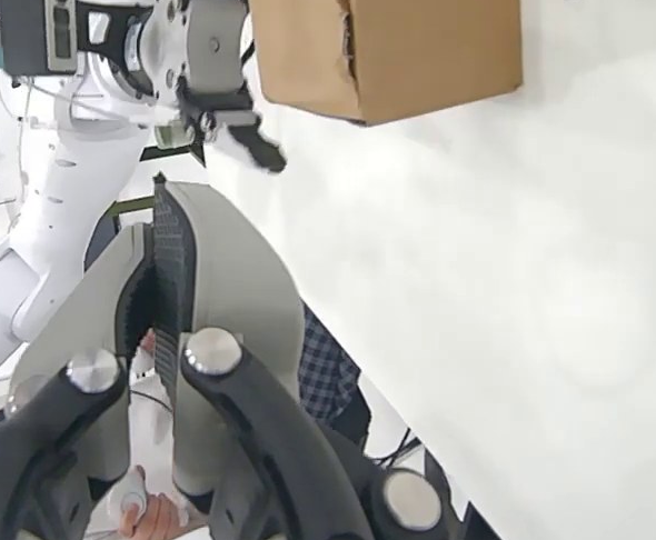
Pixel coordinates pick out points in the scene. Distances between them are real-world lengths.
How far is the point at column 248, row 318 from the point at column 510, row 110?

8.1in.

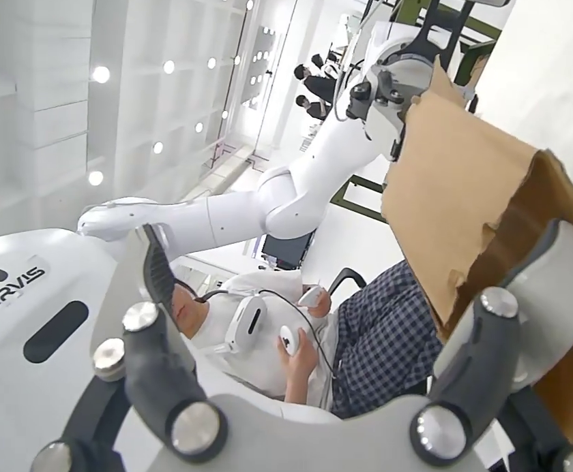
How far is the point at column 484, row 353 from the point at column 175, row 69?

245.1in.

